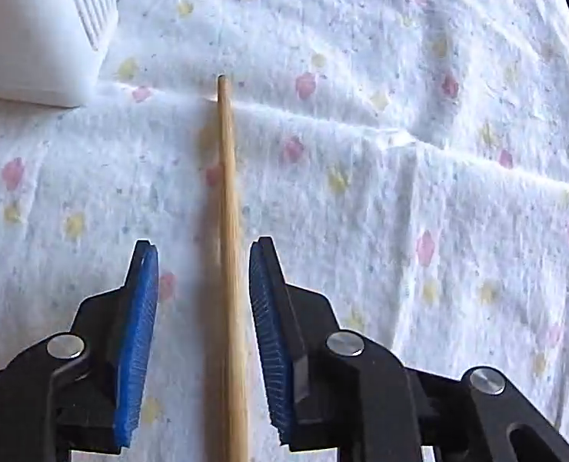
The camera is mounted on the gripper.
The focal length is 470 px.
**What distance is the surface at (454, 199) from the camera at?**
~16.6 cm.

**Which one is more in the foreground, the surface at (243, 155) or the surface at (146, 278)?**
The surface at (146, 278).

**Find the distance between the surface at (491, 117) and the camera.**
~17.9 cm.

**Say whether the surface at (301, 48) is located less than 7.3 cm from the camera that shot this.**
No.

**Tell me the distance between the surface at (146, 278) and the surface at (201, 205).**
~5.4 cm.

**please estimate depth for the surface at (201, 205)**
~15.5 cm.

